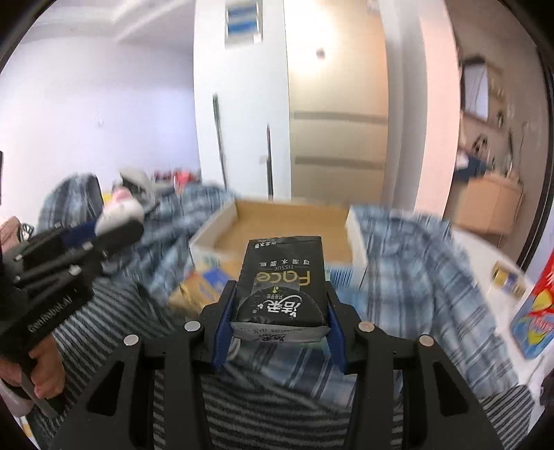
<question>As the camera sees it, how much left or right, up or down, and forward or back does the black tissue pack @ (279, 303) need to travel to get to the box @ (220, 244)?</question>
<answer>left 98 mm / up 11 mm / forward 264 mm</answer>
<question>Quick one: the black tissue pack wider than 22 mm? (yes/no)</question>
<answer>yes</answer>
